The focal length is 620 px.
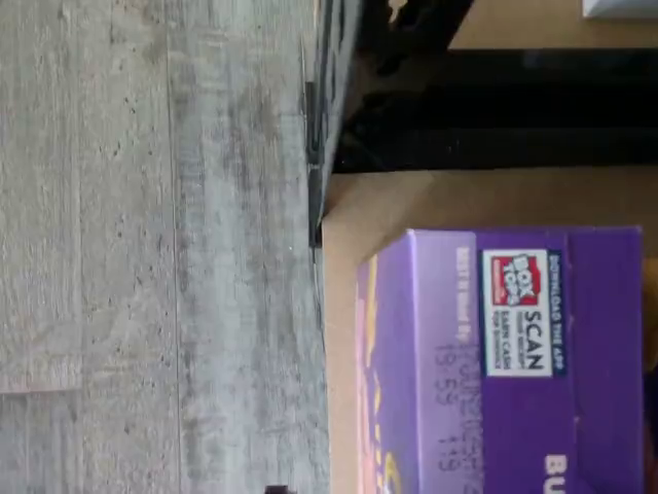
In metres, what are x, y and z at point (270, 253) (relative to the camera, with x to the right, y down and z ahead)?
(-0.043, -0.003, 0.395)

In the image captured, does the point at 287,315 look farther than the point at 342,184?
Yes

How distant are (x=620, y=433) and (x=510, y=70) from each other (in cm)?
18.7

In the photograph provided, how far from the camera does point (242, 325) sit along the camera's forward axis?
1.276 ft

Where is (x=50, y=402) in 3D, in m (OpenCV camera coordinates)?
(-0.173, 0.087, 0.376)

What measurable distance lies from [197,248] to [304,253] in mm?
67

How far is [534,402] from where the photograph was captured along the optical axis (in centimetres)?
12.0

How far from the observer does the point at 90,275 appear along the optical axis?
38.4cm

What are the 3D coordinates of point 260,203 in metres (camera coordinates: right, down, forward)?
(-0.050, -0.035, 0.397)

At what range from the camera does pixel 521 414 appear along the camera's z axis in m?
0.12

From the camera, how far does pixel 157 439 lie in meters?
0.38

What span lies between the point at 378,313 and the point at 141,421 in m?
0.25

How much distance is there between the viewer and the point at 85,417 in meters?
0.38

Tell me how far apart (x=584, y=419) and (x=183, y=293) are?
304 millimetres

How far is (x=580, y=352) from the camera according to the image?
0.397 ft

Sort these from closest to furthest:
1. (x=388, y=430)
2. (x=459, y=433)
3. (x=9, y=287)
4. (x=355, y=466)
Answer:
(x=459, y=433) < (x=388, y=430) < (x=355, y=466) < (x=9, y=287)

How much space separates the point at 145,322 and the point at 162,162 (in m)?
0.10

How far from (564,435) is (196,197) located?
31.3 centimetres

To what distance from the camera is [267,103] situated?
403 mm

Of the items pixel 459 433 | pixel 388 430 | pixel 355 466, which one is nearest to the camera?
pixel 459 433

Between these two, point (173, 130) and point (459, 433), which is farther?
point (173, 130)

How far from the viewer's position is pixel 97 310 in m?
0.38

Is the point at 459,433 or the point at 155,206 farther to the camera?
the point at 155,206
